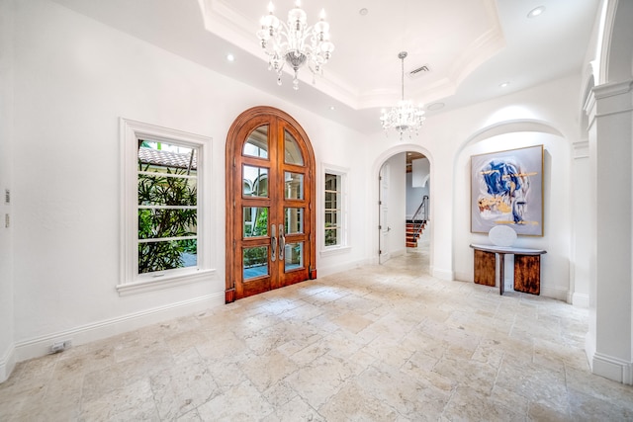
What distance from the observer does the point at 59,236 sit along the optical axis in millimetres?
2443

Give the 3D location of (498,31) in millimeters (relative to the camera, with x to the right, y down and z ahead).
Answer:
(2423, -2390, 3086)

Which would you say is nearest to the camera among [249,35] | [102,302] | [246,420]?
[246,420]

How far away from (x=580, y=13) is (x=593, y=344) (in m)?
3.45

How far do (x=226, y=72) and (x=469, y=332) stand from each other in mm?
4929

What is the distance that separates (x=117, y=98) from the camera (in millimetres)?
2777

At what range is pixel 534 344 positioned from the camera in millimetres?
2535

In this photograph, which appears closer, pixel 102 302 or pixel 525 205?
pixel 102 302

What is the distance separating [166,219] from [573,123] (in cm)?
641

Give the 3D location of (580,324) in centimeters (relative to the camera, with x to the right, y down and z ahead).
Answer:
(338, 146, 298)

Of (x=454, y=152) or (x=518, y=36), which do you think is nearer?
(x=518, y=36)

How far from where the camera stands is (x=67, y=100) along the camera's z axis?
249 centimetres

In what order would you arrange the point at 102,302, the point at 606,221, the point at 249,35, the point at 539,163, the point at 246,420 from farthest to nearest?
the point at 539,163, the point at 249,35, the point at 102,302, the point at 606,221, the point at 246,420

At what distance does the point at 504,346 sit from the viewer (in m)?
2.50

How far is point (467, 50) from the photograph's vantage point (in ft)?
11.7

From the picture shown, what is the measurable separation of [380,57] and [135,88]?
141 inches

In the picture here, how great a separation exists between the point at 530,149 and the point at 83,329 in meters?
7.02

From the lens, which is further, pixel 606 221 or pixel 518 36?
pixel 518 36

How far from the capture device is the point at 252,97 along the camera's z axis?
4.04 metres

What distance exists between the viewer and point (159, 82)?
308 centimetres

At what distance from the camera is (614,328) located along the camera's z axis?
201 centimetres

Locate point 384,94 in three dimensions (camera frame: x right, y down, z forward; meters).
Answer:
(1.43, -2.46, 4.89)

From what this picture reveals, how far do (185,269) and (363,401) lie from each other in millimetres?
2870
